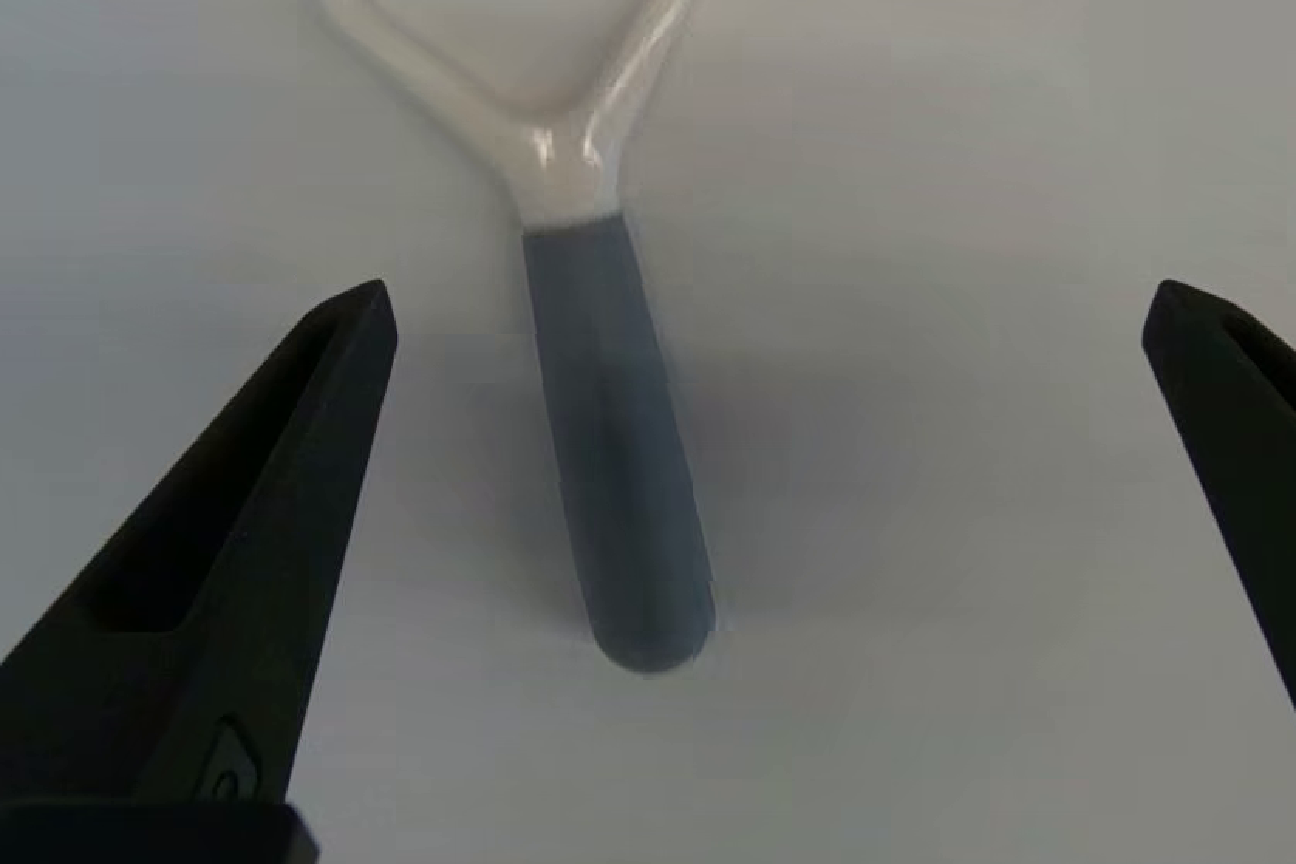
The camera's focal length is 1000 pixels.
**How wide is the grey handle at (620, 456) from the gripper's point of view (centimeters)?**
2.2 cm

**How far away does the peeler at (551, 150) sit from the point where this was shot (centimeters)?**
18.0 cm

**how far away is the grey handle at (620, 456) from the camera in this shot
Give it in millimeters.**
175 mm

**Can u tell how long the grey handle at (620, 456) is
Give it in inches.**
3.3 in

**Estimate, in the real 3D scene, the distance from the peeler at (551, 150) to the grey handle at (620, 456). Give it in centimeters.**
5.6 cm

